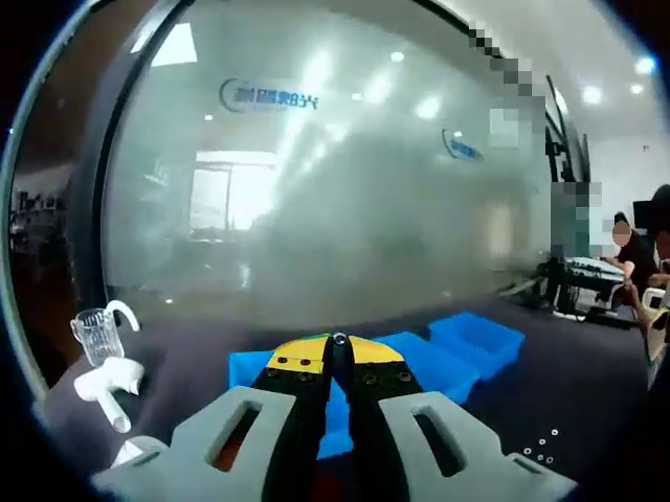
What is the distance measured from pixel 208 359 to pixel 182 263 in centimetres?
20.8

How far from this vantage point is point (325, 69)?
1.471ft

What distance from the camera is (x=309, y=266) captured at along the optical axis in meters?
0.478

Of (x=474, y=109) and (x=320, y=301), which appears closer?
(x=320, y=301)

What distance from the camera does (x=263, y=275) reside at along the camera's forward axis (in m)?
0.443

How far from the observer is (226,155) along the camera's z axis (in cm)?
39.4

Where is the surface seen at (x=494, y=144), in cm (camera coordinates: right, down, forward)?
(67.2, -42.5, 73.7)

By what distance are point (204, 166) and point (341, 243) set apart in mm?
347

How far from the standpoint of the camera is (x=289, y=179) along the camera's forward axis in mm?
447

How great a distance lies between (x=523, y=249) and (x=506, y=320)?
2.383 ft

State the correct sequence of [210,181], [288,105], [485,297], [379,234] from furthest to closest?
[485,297] → [379,234] → [288,105] → [210,181]

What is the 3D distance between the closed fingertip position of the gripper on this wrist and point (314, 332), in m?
0.371

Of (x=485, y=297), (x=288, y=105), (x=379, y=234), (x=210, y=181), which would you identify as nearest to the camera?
(x=210, y=181)

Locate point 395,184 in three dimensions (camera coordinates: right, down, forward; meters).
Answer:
(0.137, -0.146, 0.544)

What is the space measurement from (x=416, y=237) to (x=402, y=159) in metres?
0.215

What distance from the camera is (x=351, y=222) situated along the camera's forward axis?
507 millimetres

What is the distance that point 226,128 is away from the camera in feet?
1.263

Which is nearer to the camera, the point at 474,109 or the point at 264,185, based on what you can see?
the point at 264,185

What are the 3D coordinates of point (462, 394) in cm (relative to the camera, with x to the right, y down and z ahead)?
(15.1, 19.1, 19.7)

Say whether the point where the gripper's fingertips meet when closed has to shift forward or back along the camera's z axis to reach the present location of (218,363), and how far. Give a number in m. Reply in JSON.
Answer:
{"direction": "forward", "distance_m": 0.157}

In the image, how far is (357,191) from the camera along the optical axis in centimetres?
50.7

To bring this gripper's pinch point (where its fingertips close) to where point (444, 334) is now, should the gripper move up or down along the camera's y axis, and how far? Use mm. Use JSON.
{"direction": "down", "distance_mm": 110}

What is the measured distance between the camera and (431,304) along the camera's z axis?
0.627 metres

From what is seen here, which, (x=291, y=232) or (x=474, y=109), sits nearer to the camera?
(x=291, y=232)

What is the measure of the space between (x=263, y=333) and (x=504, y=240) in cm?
97.1

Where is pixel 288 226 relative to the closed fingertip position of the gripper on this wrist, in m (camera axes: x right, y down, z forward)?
(-0.108, -0.082, 0.331)

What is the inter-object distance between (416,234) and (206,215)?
0.513 meters
